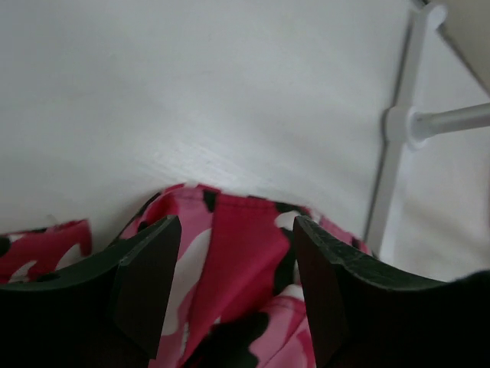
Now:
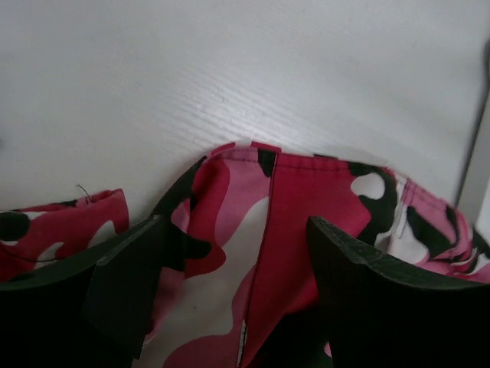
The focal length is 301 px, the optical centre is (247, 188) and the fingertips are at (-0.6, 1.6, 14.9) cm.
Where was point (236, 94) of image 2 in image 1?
[187, 146]
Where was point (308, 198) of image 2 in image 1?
[242, 230]
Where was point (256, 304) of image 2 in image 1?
[197, 310]
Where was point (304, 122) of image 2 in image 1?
[240, 169]
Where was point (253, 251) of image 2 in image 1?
[197, 270]
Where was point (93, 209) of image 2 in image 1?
[63, 235]
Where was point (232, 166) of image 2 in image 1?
[181, 203]
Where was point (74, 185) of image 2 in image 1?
[45, 215]
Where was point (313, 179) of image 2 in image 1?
[246, 215]
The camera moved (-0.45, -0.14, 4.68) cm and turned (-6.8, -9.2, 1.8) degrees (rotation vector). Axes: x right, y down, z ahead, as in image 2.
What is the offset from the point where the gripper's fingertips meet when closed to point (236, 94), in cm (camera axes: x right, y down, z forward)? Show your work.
Match in image 1: (187, 146)
Lens distortion: small
Without the rotation = (187, 146) rotated by (6.8, 9.2, -1.8) degrees = (233, 111)
Shift in y = 111 − 94 = 17 px
Pixels from centre = 111 − 188 = -77 px
Depth = (focal length × move down − pixels from centre × move ahead) ÷ shift = (301 × (-0.14) − (-77) × 4.68) ÷ 17 = (-42.14 − (-360.36)) ÷ 17 = 318.22 ÷ 17 = 18.7 cm
Right of the camera = (x − centre x) × depth ÷ focal length = (236 − 247) × 18.7 ÷ 301 = -0.7 cm
Down from the camera = (y − centre y) × depth ÷ focal length = (94 − 188) × 18.7 ÷ 301 = -5.8 cm
Offset = (right, down, depth) − fingertips = (-0.7, -5.8, 18.7) − (-0.6, 1.6, 14.9) = (-0.1, -7.4, 3.8) cm
If I closed now, would that point be between the fingertips? no
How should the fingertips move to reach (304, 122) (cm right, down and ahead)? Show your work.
Match in image 1: (240, 169)
Lens distortion: small
Without the rotation = (240, 169) rotated by (6.8, 9.2, -1.8) degrees = (288, 132)
Shift in x = 288 − 304 = -16 px
Pixels from centre = 288 − 247 = 41 px
Depth = (focal length × move right − pixels from centre × move ahead) ÷ shift = (301 × (-0.45) − 41 × 4.68) ÷ (-16) = (-135.45 − 191.88) ÷ (-16) = -327.33 ÷ (-16) = 20.5 cm
Right of the camera = (x − centre x) × depth ÷ focal length = (304 − 247) × 20.5 ÷ 301 = 3.9 cm
Down from the camera = (y − centre y) × depth ÷ focal length = (122 − 188) × 20.5 ÷ 301 = -4.5 cm
Offset = (right, down, depth) − fingertips = (3.9, -4.5, 20.5) − (-0.6, 1.6, 14.9) = (4.5, -6.1, 5.6) cm
If I closed now, would that point be between the fingertips? no
